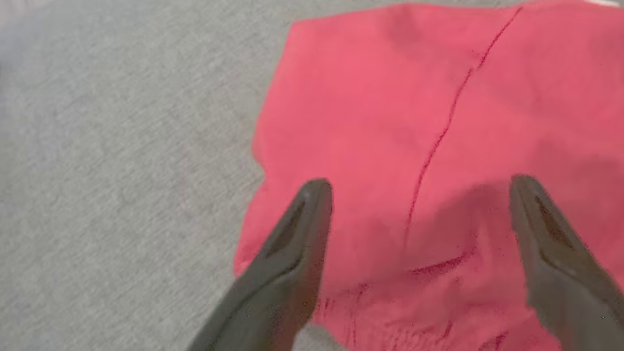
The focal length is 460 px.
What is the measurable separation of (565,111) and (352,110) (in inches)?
2.98

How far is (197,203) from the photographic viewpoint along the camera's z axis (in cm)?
21.1

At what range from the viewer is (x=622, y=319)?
61mm

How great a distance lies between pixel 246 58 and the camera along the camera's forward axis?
237 mm

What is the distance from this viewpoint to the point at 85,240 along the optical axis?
0.217 m

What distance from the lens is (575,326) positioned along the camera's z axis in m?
0.067

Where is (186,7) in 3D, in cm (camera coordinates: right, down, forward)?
(-6.8, -9.2, 26.7)

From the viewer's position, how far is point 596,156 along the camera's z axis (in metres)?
0.111

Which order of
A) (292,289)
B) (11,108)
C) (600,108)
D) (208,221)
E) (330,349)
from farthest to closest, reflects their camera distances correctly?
(11,108) → (208,221) → (330,349) → (600,108) → (292,289)

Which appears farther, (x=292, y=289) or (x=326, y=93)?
(x=326, y=93)

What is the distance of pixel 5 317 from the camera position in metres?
0.212

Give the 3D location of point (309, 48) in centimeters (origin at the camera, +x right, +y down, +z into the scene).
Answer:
(-0.1, -4.3, 15.8)

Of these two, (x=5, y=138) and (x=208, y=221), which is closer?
(x=208, y=221)

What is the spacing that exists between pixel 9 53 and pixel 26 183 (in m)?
0.097

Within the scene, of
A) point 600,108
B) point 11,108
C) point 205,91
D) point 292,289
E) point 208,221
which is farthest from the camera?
point 11,108

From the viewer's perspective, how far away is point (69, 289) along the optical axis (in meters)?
0.210

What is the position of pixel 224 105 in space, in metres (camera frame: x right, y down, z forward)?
(-0.040, -0.033, 0.228)

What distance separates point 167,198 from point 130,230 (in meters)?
0.019

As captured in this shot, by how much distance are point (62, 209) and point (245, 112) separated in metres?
0.088

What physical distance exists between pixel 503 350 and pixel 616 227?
1.90 inches

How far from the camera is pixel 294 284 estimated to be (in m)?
0.082

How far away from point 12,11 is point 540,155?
38.01 inches

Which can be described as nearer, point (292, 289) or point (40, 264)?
point (292, 289)
